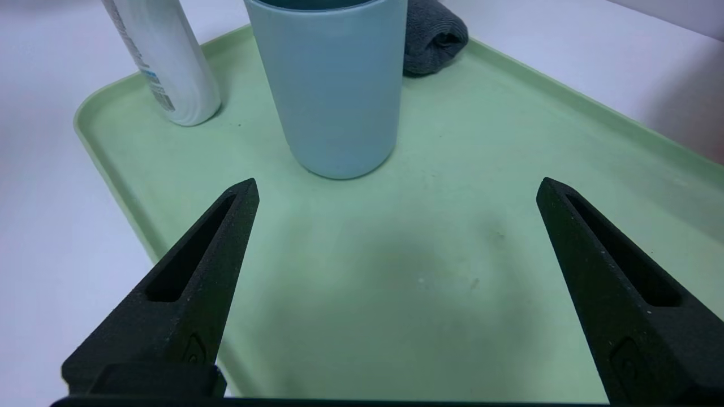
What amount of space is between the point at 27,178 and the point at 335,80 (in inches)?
8.84

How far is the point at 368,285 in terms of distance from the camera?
0.184 m

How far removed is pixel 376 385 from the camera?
6.19 inches

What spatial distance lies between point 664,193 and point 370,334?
0.189 m

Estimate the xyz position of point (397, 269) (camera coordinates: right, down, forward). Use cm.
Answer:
(1.7, 3.3, 18.9)

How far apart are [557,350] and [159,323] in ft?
0.534

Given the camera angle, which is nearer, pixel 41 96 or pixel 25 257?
pixel 25 257

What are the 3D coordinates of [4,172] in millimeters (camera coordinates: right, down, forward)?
(-237, -22, 239)

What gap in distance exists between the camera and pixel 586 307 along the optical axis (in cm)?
8.9

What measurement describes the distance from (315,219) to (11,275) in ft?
0.541

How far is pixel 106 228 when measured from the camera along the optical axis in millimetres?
211

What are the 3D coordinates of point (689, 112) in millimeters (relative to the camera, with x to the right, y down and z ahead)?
(228, -66, 256)

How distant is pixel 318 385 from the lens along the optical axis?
158 mm

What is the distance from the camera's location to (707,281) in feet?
0.591

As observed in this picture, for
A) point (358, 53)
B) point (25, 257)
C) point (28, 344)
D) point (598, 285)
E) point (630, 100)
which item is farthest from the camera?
point (630, 100)

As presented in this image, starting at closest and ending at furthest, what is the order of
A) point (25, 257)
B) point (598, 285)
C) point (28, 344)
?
1. point (598, 285)
2. point (28, 344)
3. point (25, 257)

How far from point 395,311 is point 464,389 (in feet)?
0.145

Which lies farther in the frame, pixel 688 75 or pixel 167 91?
pixel 688 75

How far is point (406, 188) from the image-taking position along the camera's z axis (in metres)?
0.219

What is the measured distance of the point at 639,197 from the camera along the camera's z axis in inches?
8.29

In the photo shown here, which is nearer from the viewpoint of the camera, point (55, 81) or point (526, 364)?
point (526, 364)

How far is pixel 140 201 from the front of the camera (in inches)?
8.67

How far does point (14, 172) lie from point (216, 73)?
0.489ft
